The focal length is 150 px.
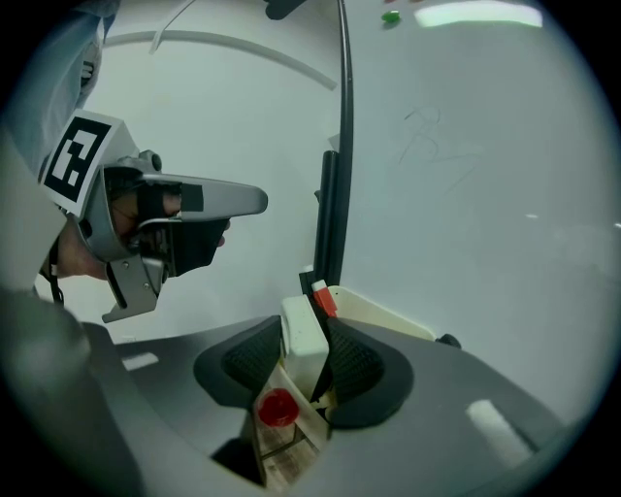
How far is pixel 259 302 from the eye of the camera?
2.658 feet

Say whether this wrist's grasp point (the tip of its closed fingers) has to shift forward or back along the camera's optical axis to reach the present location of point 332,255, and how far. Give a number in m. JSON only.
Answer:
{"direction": "forward", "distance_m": 0.066}

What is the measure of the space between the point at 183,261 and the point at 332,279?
164 mm

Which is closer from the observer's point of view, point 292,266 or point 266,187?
point 266,187

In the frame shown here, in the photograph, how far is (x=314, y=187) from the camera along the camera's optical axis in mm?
879

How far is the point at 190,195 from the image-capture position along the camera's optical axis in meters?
0.081

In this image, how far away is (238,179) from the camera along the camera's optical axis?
634 mm

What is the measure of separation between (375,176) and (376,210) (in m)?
0.035

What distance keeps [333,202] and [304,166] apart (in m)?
0.774

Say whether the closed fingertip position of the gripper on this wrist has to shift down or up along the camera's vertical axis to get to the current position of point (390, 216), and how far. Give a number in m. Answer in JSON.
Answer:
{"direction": "up", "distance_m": 0.080}

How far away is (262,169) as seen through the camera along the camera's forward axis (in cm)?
68.8

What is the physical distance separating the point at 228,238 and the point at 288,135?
66.1 centimetres

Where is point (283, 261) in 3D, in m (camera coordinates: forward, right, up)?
(0.853, -0.152, -0.090)

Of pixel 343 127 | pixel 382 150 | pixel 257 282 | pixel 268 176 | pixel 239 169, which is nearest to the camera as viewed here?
pixel 382 150

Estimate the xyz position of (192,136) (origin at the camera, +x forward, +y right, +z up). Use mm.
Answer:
(469, -536, 505)

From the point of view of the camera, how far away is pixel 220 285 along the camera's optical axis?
2.214 feet

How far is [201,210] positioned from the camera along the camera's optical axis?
3.47 inches

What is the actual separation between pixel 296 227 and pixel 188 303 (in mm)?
719

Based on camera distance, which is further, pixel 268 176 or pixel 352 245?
pixel 268 176

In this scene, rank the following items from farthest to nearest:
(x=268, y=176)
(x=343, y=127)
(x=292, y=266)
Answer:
(x=292, y=266)
(x=268, y=176)
(x=343, y=127)

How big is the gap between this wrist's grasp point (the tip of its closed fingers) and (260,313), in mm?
852

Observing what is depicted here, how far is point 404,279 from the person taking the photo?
0.116 metres

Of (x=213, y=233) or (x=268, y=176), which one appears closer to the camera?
(x=213, y=233)

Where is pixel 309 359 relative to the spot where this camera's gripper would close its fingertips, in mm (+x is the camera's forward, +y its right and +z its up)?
(-19, 7, -26)

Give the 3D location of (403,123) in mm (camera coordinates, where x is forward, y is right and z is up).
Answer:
(99, 87, 114)

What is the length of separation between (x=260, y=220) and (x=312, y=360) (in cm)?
72.8

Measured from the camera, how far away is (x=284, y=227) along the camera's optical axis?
2.682ft
